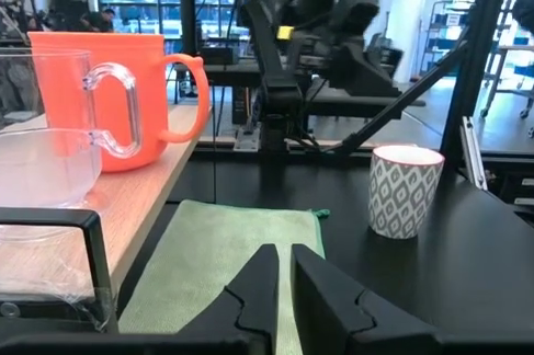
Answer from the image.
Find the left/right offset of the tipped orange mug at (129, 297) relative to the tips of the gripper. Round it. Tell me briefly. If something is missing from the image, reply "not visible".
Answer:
not visible
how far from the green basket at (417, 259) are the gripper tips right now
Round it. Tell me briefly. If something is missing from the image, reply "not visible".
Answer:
not visible
